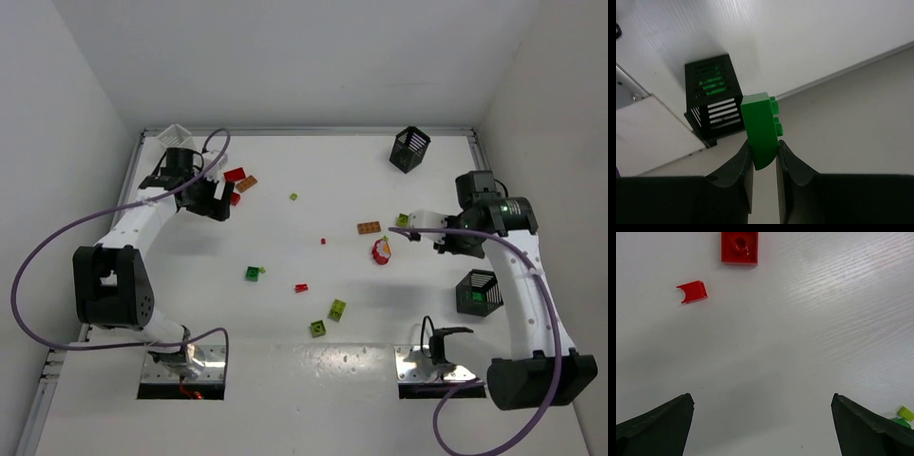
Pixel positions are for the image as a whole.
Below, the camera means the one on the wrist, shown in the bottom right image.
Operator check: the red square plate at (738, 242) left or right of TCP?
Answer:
left
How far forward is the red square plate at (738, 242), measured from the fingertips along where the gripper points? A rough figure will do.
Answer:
about 14 centimeters
